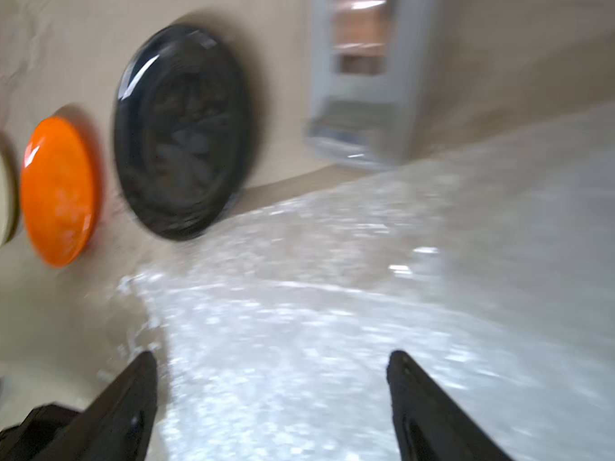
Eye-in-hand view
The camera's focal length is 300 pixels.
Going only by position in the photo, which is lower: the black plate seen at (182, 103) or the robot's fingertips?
The robot's fingertips are lower in the photo.
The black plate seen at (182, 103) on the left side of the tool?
yep
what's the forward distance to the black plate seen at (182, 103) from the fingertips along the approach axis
Around 18.5 centimeters forward.
